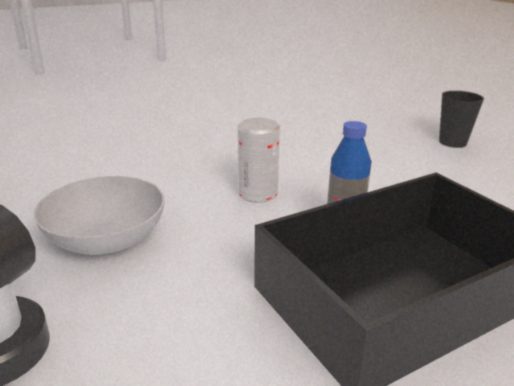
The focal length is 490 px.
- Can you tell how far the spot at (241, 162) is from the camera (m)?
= 0.763
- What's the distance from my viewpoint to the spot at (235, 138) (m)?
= 1.025
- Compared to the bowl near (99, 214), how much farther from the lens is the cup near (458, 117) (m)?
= 0.228
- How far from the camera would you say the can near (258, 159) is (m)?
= 0.746
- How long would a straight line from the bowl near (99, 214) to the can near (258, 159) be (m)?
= 0.249
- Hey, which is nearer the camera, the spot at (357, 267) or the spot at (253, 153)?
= spot at (357, 267)
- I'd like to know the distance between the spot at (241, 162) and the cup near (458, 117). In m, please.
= 0.471
